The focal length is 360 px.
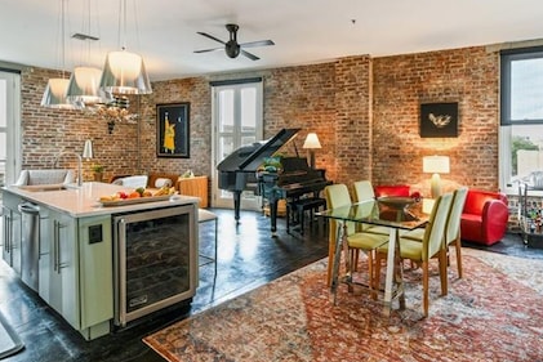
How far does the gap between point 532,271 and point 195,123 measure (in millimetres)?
7709

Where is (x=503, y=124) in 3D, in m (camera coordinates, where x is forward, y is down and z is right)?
(5.29, -0.91, 3.77)

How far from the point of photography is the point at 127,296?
121 inches

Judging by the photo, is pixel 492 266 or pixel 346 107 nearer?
pixel 492 266

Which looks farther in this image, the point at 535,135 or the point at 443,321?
the point at 535,135

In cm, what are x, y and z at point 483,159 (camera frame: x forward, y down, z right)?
(547, -36, 350)

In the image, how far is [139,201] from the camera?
3.15 meters

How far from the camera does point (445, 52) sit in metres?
5.67

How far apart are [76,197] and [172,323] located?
57.7 inches

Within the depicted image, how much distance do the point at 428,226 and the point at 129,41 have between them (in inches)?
215

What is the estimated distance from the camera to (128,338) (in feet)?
9.80

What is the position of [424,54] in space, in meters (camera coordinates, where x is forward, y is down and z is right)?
(5.89, -2.25, 2.73)

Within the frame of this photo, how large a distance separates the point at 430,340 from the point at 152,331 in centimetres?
209

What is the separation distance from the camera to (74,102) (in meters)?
4.18

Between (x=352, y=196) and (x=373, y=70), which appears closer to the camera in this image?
(x=352, y=196)

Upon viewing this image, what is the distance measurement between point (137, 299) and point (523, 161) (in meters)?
5.60

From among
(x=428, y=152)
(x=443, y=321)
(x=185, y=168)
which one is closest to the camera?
(x=443, y=321)

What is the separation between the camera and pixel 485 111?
5.38m

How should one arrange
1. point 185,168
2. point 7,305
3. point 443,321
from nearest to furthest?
point 443,321 → point 7,305 → point 185,168

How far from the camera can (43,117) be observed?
862 cm

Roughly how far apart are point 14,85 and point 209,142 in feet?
13.1

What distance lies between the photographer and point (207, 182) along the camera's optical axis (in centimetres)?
906

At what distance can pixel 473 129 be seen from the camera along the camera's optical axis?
18.1 feet
